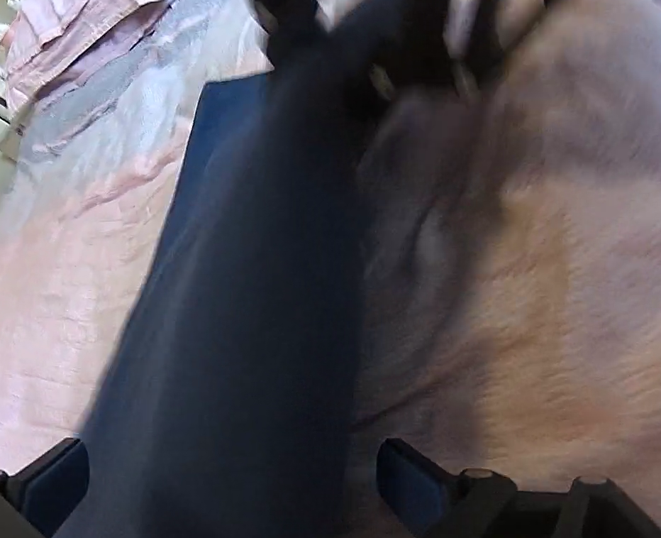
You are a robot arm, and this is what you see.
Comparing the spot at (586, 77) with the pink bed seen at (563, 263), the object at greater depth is the spot at (586, 77).
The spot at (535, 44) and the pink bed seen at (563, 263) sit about 0.11 m from each other.
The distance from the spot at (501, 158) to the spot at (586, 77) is 0.05 m.
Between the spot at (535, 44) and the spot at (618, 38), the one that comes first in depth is the spot at (618, 38).
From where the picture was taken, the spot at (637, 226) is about 0.15 m away.
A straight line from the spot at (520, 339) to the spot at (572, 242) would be 0.04 m long.
